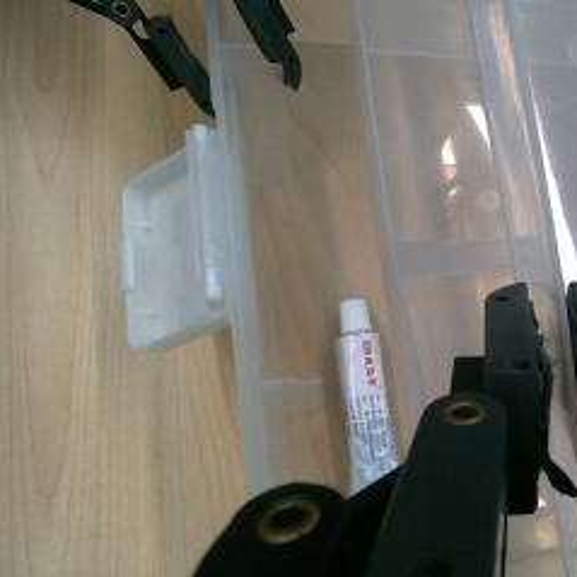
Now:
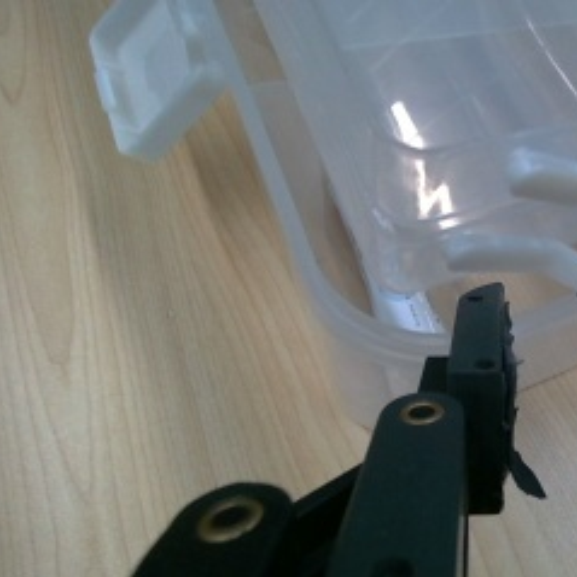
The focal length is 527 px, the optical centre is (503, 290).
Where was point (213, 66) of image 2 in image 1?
[230, 314]
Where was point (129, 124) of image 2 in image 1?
[146, 305]
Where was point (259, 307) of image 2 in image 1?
[244, 457]
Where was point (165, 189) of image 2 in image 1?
hidden
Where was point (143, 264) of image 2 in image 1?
[142, 393]
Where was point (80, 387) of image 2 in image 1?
[62, 524]
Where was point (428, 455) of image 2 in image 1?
on the gripper
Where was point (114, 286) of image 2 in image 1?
[111, 414]
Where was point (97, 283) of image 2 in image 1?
[95, 410]
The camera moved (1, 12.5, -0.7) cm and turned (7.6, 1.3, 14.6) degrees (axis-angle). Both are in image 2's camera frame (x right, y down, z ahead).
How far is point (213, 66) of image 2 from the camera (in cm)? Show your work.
Match in image 1: (230, 314)
Lens distortion: small
With the camera's turn undone = (230, 314) rotated by (-7.6, -1.3, -14.6) degrees = (232, 458)
Shift in y = 458 - 66 = 392 px
Pixels from centre = 458 - 290 = 168 px
Depth = (focal length * move down - pixels from centre * move ahead) / shift = (527 * 12.5 - 168 * (-0.7)) / 392 = (6587.5 - (-117.6)) / 392 = 6705.1 / 392 = 17.1 cm
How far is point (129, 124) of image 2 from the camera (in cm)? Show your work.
Match in image 1: (146, 305)
Lens distortion: small
With the camera's turn undone = (146, 305) rotated by (-7.6, -1.3, -14.6) degrees = (144, 471)
Shift in y = 471 - 124 = 347 px
Pixels from centre = 471 - 290 = 181 px
Depth = (focal length * move down - pixels from centre * move ahead) / shift = (527 * 12.5 - 181 * (-0.7)) / 347 = (6587.5 - (-126.7)) / 347 = 6714.2 / 347 = 19.3 cm
